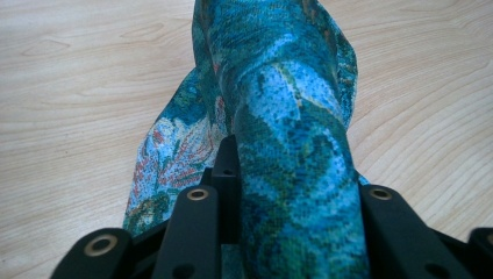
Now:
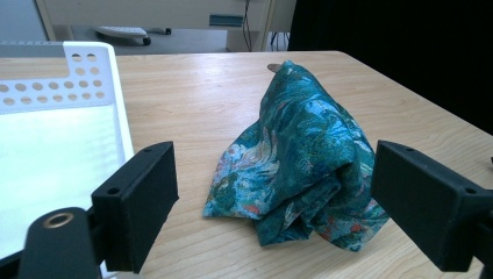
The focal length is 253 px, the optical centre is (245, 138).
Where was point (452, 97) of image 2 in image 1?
out of view
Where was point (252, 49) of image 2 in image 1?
out of view
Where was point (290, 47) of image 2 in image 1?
out of view
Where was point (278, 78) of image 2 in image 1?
out of view
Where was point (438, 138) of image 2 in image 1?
out of view
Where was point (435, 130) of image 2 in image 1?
out of view
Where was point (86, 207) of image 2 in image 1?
out of view
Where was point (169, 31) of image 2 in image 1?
out of view
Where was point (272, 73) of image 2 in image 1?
out of view
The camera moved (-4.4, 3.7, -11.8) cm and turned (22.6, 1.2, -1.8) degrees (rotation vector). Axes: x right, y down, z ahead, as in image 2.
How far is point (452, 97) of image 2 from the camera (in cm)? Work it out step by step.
Same point in image 1: out of view, so can't triangulate
Depth ≈ 84.1 cm
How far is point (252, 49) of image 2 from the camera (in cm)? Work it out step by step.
Same point in image 1: out of view, so can't triangulate
Depth ≈ 165.0 cm
